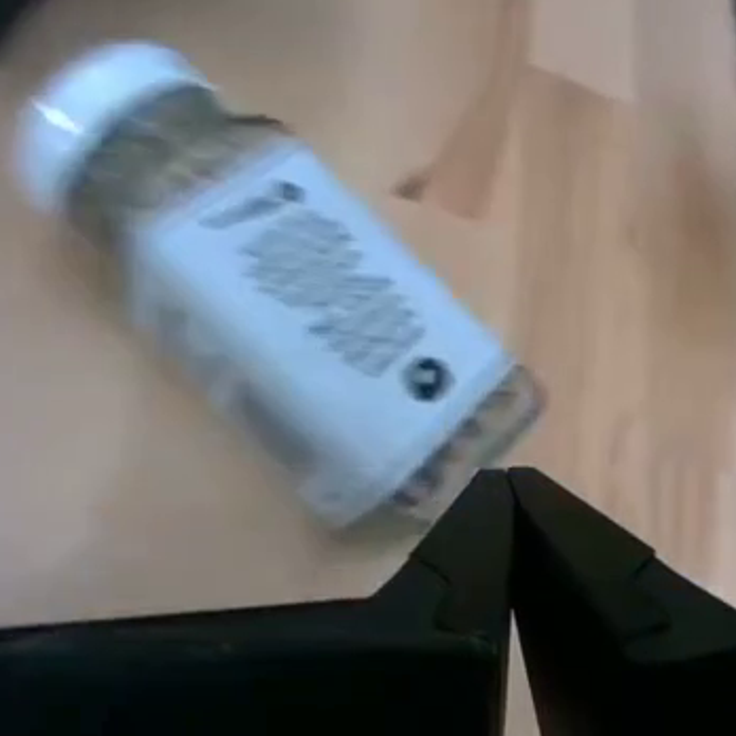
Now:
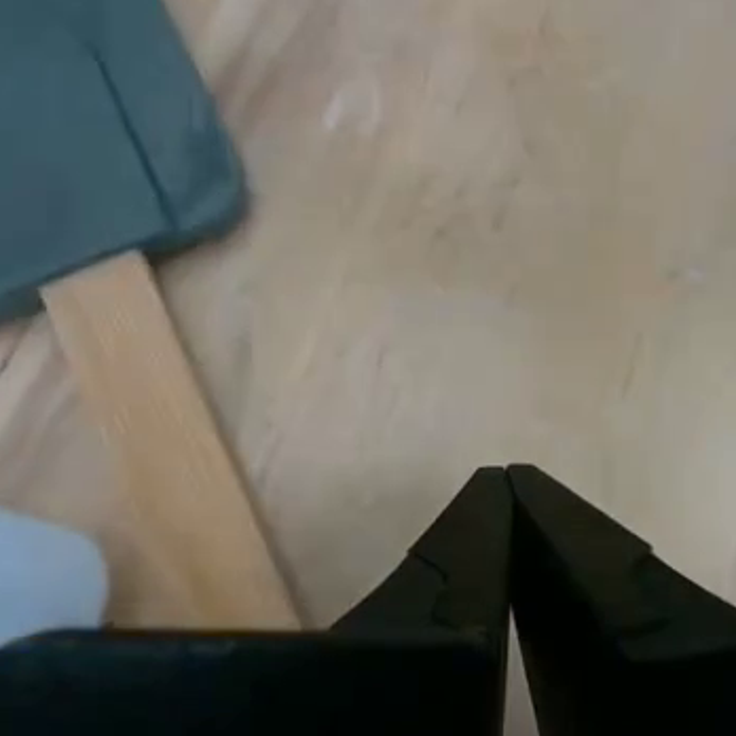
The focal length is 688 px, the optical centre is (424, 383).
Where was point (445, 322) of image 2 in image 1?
out of view
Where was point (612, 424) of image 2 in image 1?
[16, 376]
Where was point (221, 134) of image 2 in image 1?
out of view
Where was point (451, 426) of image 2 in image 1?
out of view
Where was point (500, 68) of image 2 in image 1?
out of view
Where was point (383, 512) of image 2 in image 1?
out of view
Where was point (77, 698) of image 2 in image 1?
on the gripper
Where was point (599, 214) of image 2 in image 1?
[6, 208]
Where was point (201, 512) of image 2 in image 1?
out of view
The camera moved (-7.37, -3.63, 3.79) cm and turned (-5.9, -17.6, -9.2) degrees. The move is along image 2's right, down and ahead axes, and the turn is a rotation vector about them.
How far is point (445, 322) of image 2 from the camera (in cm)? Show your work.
In image 1: out of view, so can't triangulate
Depth ≈ 13.2 cm
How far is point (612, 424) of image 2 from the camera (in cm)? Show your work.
In image 1: (16, 376)
Lens distortion: small
Corrected for the turn = (16, 376) rotated by (5.9, 17.6, 9.2) degrees = (272, 267)
Shift in x = 272 − 612 = -340 px
Pixels from centre = 272 − 424 = -152 px
Depth = (focal length × move right − pixels from centre × move ahead) ÷ shift = (688 × (-7.37) − (-152) × 3.79) ÷ (-340) = (-5070.56 − (-576.08)) ÷ (-340) = -4494.48 ÷ (-340) = 13.2 cm
